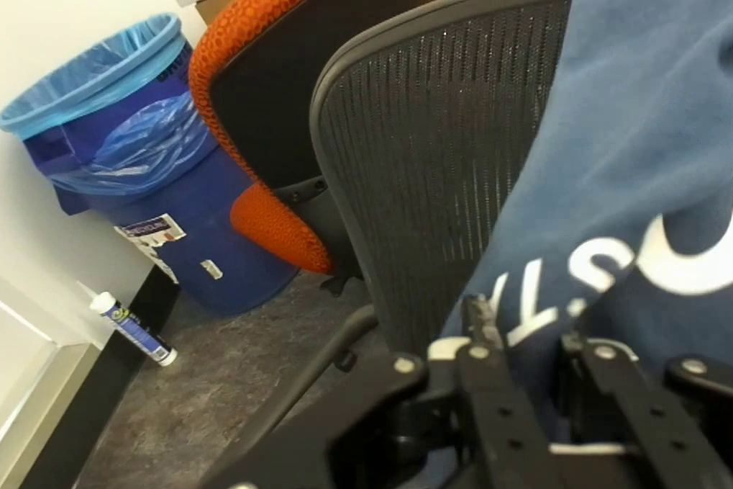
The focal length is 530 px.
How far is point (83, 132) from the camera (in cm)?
127.1
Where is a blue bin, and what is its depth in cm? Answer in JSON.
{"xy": [122, 146], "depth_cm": 131.0}
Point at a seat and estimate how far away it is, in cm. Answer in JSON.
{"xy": [269, 44], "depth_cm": 74.8}
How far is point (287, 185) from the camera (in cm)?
92.7
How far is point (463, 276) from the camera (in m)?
0.473
